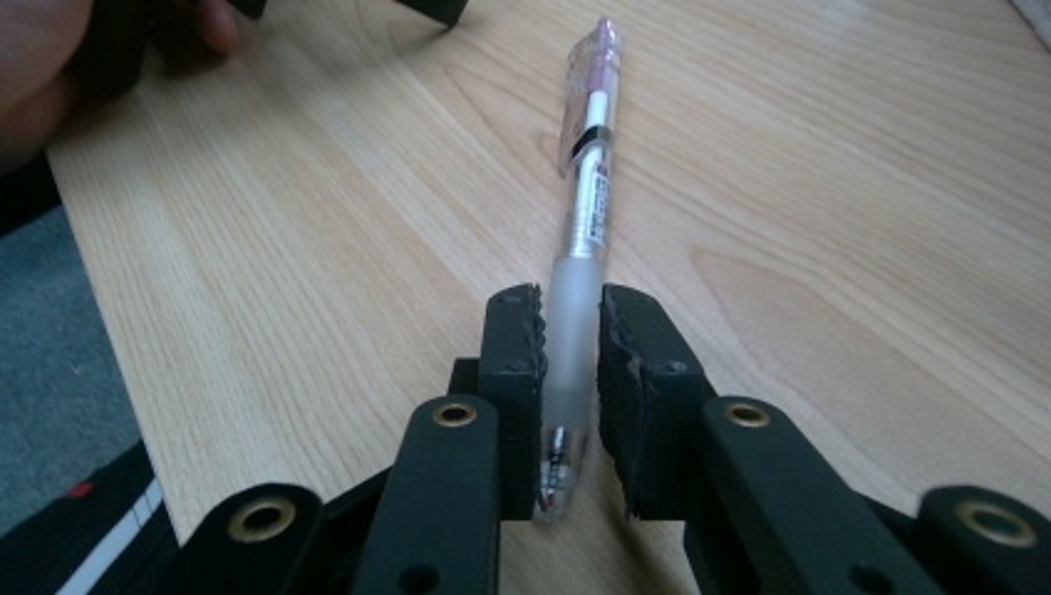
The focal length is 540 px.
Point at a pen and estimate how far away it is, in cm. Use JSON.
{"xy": [586, 152], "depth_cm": 13.8}
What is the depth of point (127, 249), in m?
0.16
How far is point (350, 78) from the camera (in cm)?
18.8
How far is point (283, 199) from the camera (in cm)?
16.0
